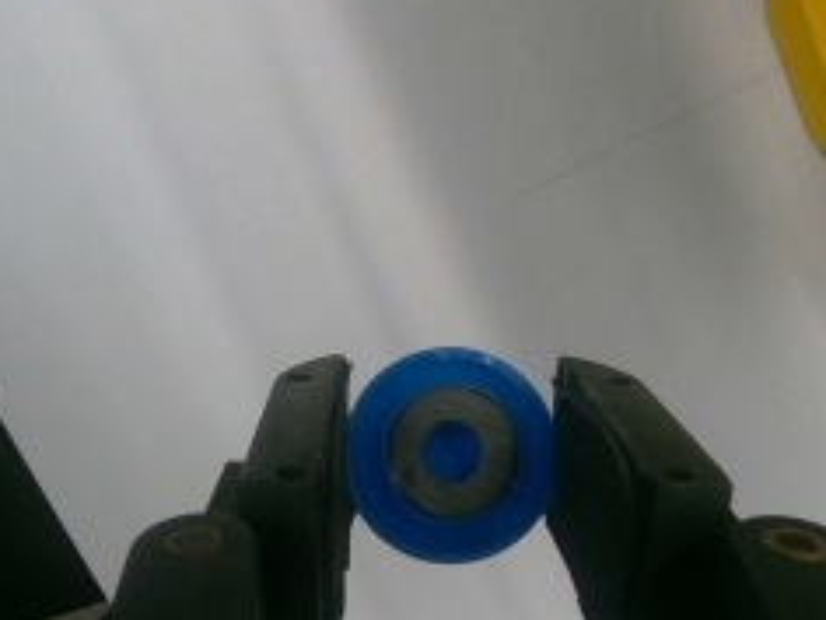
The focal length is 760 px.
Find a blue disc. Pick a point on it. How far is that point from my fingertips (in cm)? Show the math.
Where the fingertips would meet: pixel (450, 461), depth ≈ 11.2 cm
Blue disc: pixel (449, 422), depth ≈ 9.0 cm
Ahead = object depth - fingertip depth = 9.0 - 11.2 = -2.2 cm
Right of the fingertips ≈ -0.2 cm
Down from the fingertips ≈ -0.6 cm
Total distance = √(ahead² + right² + down²) = √((-2.2)² + (-0.2)² + (-0.6)²) = 2.3 cm
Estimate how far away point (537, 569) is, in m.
0.314
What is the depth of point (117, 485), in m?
0.299
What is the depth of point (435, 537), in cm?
9.0
